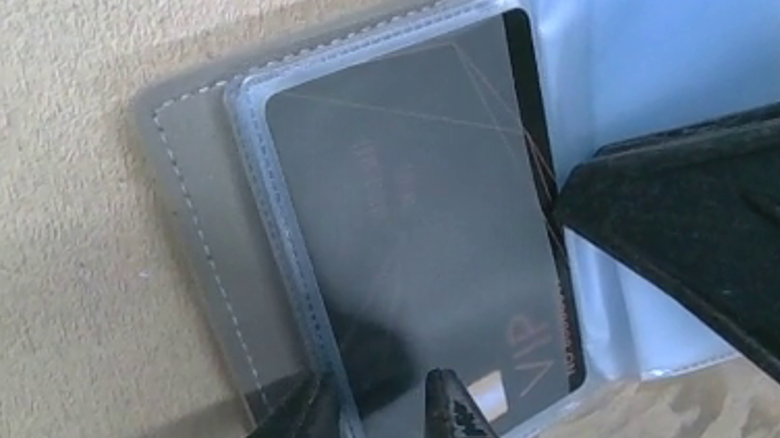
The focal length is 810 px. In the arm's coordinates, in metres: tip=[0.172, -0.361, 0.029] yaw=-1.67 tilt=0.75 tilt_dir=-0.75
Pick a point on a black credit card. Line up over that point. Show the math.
Black credit card: pixel (415, 245)
Going straight down, the gripper lands at: (361, 372)
Gap right in the picture ≈ 0.012 m
Gap up in the picture ≈ 0.023 m
Picture right, in the arm's axes = (cos(yaw), sin(yaw)) = (cos(-1.67), sin(-1.67)) = (-0.099, -0.995)
Picture up, in the arm's axes = (-sin(yaw), cos(yaw)) = (0.995, -0.099)
Move = gap right × picture right + gap up × picture up = 0.012 × (-0.099, -0.995) + 0.023 × (0.995, -0.099) = (0.022, -0.014) m
Target = tip + move = (0.172, -0.361) + (0.022, -0.014) = (0.194, -0.375) m
Distance to move = √(0.022² + (-0.014)²) = 0.026 m
Lined up already (within 0.02 m)? 0.026 ≥ 0.02, so no
